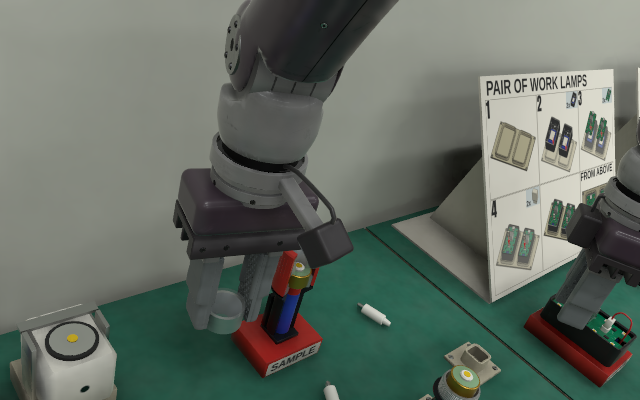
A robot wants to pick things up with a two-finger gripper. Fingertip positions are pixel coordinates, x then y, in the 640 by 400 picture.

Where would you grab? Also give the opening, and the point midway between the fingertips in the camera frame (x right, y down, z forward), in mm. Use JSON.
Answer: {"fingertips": [[367, 327], [378, 308]], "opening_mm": 41, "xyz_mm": [64, 141, 693]}

